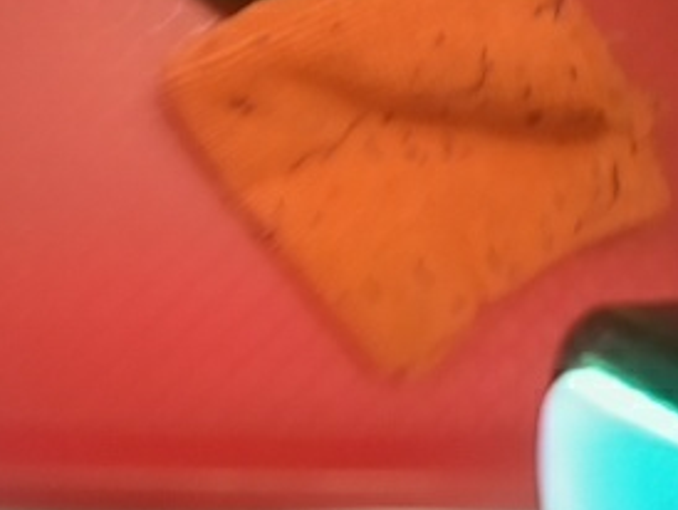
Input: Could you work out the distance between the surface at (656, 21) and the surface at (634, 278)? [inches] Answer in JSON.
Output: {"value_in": 3.3}
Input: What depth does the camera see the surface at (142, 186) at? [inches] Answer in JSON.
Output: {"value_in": 9.8}
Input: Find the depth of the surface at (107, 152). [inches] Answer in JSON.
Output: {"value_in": 9.7}
